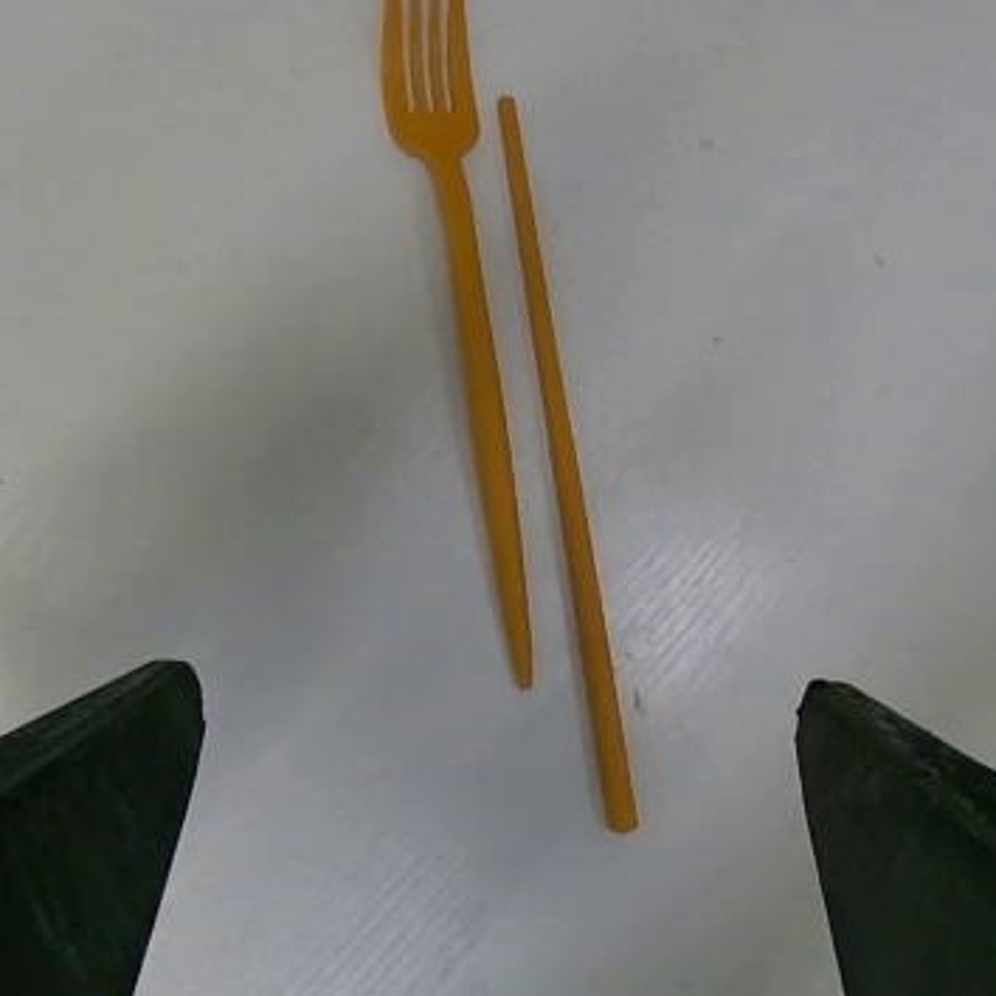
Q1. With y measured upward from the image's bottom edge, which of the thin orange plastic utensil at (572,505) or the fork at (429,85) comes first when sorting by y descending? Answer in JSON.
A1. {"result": "the fork"}

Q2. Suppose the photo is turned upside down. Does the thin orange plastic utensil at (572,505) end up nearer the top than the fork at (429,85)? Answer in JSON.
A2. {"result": "yes"}

